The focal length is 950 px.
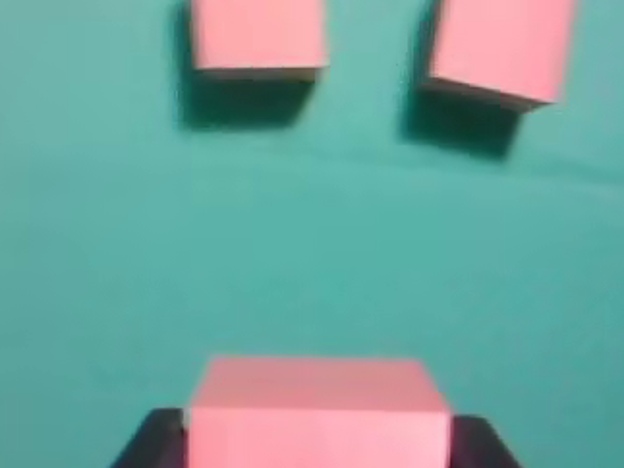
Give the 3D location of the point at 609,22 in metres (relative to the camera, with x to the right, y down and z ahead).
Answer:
(0.080, -0.057, 0.254)

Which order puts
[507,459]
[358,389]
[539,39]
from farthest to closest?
[539,39]
[358,389]
[507,459]

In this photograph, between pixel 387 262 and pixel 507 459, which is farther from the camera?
pixel 387 262

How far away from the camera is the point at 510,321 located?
0.848 feet

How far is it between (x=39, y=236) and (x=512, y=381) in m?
0.134

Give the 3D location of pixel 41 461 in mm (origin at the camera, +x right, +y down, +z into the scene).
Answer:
(-73, 61, 258)

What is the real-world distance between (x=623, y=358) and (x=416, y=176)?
75 mm

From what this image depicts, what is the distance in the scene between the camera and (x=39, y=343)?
0.256m

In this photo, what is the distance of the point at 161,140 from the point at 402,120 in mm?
65

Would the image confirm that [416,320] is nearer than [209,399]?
No

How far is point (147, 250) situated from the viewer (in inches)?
10.06

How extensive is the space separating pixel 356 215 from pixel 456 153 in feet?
0.105

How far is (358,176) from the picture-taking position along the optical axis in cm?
25.5

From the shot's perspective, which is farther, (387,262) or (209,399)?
(387,262)

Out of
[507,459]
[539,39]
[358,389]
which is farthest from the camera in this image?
[539,39]

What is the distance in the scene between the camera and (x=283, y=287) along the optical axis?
0.257 m

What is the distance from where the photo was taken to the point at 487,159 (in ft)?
0.838

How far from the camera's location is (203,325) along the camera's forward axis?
0.844 ft

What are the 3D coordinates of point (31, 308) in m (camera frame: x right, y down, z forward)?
(-0.075, 0.020, 0.256)

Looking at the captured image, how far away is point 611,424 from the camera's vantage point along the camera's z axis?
261mm

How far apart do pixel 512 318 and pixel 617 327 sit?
0.029 m

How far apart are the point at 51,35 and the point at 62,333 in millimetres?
79

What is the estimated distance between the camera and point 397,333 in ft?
0.846
